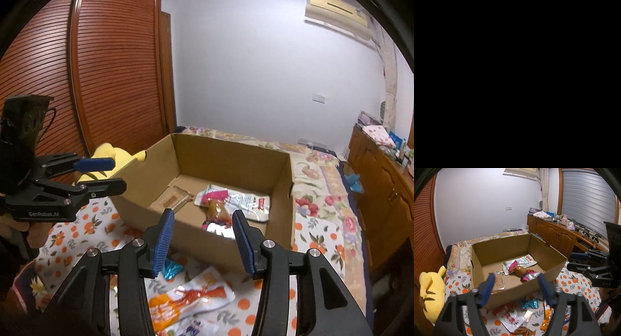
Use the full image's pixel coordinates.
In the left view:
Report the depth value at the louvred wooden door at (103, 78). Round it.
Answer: 66 centimeters
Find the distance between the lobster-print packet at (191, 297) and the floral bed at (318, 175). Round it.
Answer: 106 centimeters
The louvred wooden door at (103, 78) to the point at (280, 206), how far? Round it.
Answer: 100 centimeters
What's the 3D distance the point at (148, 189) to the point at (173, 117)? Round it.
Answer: 205 centimeters
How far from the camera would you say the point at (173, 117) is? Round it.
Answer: 221 centimeters
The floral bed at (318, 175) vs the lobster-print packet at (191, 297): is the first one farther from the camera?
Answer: Yes
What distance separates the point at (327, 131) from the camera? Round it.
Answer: 151 centimeters
